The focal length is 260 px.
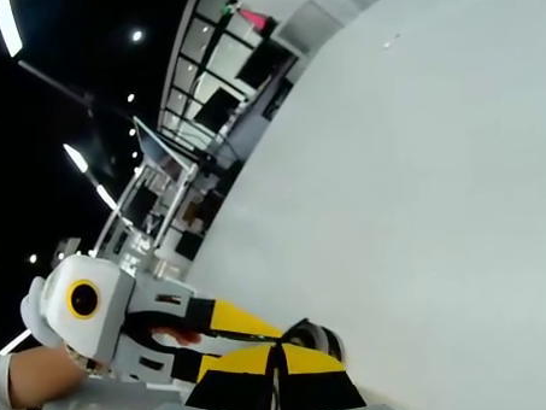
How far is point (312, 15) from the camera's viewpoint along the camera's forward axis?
4.271 ft

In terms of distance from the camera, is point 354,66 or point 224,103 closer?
point 354,66

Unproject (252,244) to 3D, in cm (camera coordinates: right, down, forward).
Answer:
(-2.7, 5.1, 32.8)

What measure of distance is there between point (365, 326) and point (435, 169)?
0.11 metres

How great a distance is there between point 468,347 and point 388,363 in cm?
4.1

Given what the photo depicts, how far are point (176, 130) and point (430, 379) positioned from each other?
577.5 cm

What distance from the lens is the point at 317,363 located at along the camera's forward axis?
0.257 feet

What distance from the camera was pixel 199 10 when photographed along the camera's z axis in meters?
2.60

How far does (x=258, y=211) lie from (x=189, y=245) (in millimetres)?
3560

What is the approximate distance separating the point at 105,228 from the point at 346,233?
18.408 ft

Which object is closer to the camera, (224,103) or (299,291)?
(299,291)

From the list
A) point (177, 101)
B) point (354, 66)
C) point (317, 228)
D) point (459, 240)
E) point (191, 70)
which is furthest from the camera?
point (177, 101)

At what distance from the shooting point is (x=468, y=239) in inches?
3.88

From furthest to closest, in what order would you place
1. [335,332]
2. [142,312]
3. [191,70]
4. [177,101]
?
[177,101], [191,70], [142,312], [335,332]

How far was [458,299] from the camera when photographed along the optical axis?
0.285 feet

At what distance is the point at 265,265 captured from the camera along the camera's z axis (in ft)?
0.87

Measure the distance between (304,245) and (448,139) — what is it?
14.9 cm

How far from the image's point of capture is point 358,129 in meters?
0.26

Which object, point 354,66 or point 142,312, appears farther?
point 354,66

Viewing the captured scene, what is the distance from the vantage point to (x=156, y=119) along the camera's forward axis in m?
4.78

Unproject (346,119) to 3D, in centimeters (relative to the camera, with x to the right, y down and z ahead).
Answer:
(9.2, -10.8, 30.1)

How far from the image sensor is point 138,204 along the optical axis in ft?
10.42

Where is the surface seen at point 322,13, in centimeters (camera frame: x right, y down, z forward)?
(31.2, -124.3, 128.9)
